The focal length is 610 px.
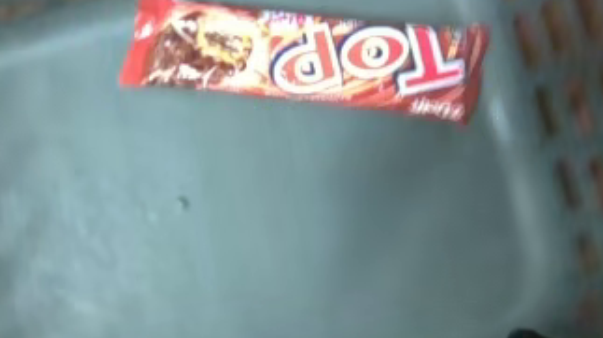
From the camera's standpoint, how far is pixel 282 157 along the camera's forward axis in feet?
1.041

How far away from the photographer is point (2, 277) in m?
0.302

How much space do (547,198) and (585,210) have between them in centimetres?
1.7

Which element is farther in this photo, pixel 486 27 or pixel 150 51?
pixel 486 27

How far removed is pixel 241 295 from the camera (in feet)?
1.032

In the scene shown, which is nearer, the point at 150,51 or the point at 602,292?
the point at 150,51

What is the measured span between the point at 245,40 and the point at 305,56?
31 mm

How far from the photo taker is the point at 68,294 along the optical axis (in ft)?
1.006

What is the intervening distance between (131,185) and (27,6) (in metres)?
0.104

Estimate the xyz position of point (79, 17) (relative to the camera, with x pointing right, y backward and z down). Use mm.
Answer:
(-115, -298, -78)

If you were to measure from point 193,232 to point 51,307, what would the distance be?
8.6cm

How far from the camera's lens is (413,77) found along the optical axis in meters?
0.317

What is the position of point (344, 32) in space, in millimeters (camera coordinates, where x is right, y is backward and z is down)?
(20, -311, -69)

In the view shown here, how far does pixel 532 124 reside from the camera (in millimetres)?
329

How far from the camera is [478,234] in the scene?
1.069ft

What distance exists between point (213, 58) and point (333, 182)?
3.46 inches

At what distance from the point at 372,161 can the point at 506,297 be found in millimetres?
94

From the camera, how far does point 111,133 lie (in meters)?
0.308

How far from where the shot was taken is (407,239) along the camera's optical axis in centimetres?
32.2

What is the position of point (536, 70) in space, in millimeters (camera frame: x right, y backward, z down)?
(115, -325, -50)
